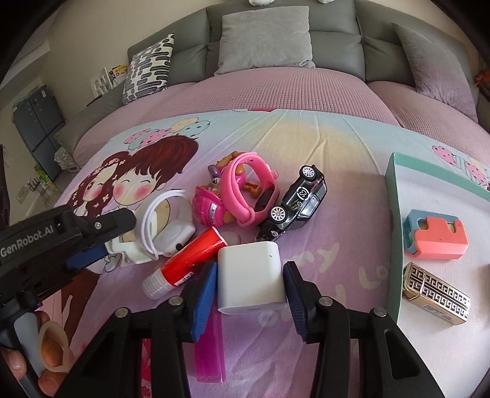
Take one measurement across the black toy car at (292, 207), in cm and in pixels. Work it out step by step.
Physical size ≈ 2.5 cm
Edge pixels: (281, 199), (309, 220)
Size in the image = √((309 − 281)² + (220 − 199)²) = 35 px
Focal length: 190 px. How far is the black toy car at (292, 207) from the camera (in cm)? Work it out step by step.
Depth = focal length × physical size ÷ size in the image = 190 × 2.5 ÷ 35 = 13.6 cm
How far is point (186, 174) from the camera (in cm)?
20.7
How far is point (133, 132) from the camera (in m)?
0.367
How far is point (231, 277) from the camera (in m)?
0.109
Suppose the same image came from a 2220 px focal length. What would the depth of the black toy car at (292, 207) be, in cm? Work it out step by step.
Depth = focal length × physical size ÷ size in the image = 2220 × 2.5 ÷ 35 = 158.6 cm
